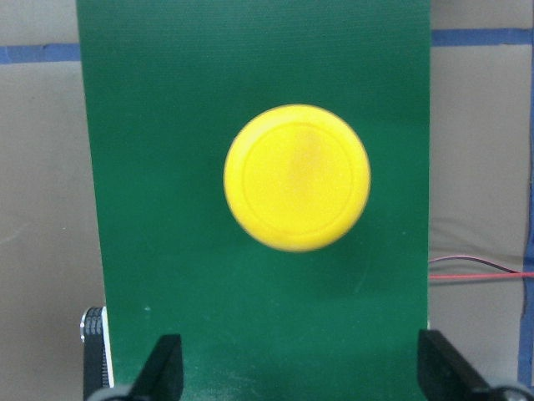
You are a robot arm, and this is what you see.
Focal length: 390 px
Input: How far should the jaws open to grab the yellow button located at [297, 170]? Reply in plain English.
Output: roughly 53 mm
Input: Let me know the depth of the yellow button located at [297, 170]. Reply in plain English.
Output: That's 136 mm.
